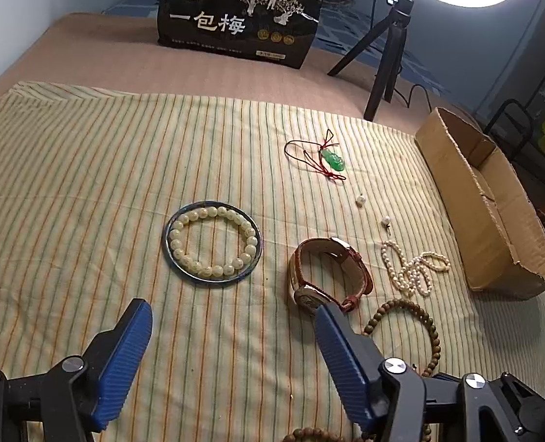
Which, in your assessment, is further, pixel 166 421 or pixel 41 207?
pixel 41 207

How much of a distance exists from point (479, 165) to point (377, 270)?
363mm

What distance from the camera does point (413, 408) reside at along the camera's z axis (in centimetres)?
5.8

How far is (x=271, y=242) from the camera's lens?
22.6cm

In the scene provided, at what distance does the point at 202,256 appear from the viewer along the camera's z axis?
0.202 m

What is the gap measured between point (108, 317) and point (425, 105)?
25.65 inches

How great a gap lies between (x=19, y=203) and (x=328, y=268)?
0.250 meters

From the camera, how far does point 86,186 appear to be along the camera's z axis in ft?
0.661

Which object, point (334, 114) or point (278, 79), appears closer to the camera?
point (334, 114)

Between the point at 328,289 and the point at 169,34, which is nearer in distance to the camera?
the point at 328,289

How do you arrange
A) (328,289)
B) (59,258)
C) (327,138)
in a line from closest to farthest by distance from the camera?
(59,258)
(328,289)
(327,138)

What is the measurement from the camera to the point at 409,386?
66 millimetres

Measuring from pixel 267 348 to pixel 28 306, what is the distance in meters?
0.160

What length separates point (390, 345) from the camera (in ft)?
0.667

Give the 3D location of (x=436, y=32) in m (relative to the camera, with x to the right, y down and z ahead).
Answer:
(1.060, -1.146, 1.379)

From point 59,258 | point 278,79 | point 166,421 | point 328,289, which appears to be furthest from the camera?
point 278,79

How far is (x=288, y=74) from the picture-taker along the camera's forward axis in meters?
0.417

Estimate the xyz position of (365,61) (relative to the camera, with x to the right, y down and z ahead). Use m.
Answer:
(0.233, -0.377, 0.623)

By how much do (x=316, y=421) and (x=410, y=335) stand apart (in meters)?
0.104

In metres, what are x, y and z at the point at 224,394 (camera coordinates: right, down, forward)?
(-0.025, 0.103, 0.155)

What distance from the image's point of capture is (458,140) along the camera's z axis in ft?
1.321

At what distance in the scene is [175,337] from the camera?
16.5cm

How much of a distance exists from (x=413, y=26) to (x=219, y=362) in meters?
1.953
